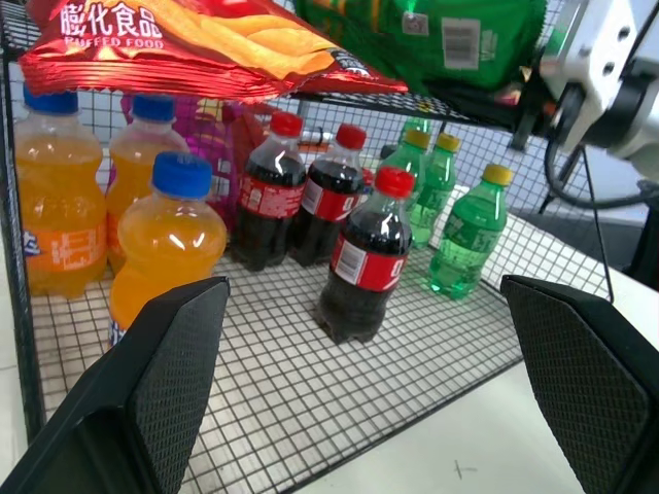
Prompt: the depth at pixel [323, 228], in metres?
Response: around 0.414m

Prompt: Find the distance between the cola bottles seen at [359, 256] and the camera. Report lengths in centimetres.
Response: around 31.3cm

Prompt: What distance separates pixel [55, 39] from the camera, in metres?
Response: around 0.115m

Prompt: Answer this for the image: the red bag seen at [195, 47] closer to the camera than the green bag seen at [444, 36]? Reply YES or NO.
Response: YES

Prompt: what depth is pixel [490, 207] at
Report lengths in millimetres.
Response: around 419mm

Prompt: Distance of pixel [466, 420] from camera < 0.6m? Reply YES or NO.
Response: YES

